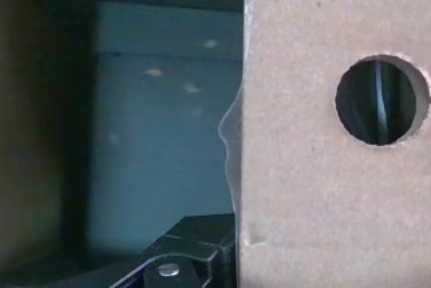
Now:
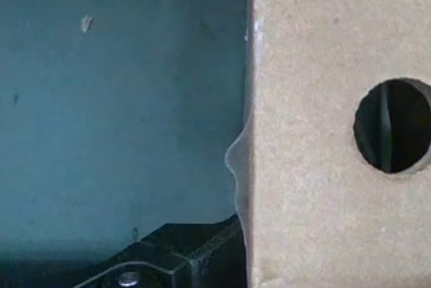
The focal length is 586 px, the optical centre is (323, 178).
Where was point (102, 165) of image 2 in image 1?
[202, 198]
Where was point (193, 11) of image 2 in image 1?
hidden
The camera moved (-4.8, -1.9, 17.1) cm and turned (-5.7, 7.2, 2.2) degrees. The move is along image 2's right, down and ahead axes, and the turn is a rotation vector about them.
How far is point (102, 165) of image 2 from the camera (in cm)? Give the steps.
Match in image 1: (202, 198)
Lens distortion: small
Corrected for the turn = (202, 198) rotated by (5.7, -7.2, -2.2) degrees = (122, 146)
Disparity in x = 122 - 102 = 20 px
Pixels from centre = 122 - 323 = -201 px
Depth = (focal length × move right - pixels from centre × move ahead) / disparity = (586 × (-4.8) - (-201) × 17.1) / 20 = (-2812.8 - (-3437.1)) / 20 = 624.3 / 20 = 31.2 cm
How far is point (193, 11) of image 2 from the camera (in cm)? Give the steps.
Match in image 1: hidden, so can't triangulate
Estimated depth ≈ 30.2 cm
